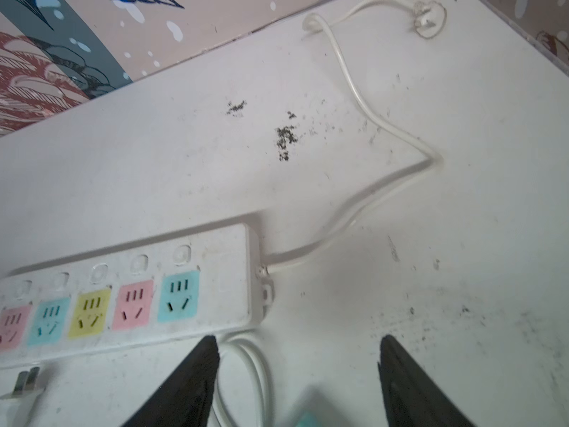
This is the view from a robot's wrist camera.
**how much to move the arm left or right and up or down so it lines up with the plug located at (15, 404)
Answer in mm. Positive means right and up.**
-226, -130

**What's the approach distance from the fingertips to the plug located at (15, 404)? Answer in mm.**
47

**How far are the tips of the gripper jaws from the white power strip located at (179, 288)? Answer in mm.**
140

